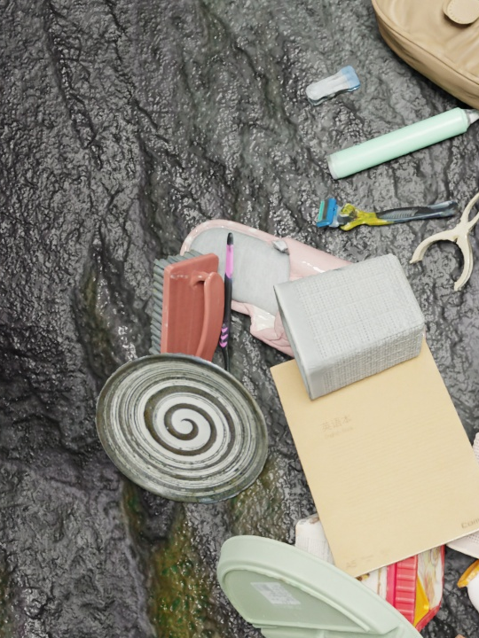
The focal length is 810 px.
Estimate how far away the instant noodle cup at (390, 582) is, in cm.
77.6
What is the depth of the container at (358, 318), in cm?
73.4
